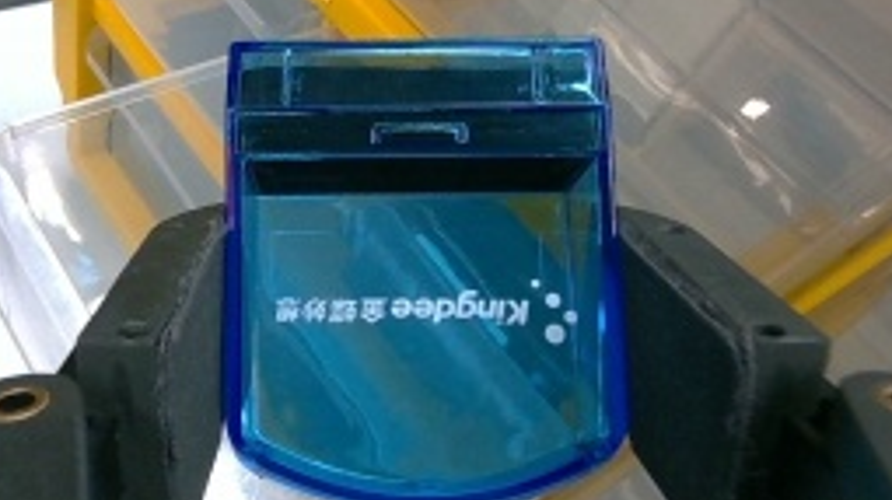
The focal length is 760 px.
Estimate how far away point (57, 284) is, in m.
0.138
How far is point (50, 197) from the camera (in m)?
0.157
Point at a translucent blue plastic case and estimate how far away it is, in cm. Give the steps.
Pixel: (428, 382)
Opposite edges: (227, 277), (615, 272)
Span in pixels = sqrt((615 - 227)**2 + (277 - 272)**2) = 388 px
True span ~ 4.4 cm
Depth = focal length * true span / span in pixels = 760 * 4.4 / 388 = 8.6 cm
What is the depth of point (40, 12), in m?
0.448
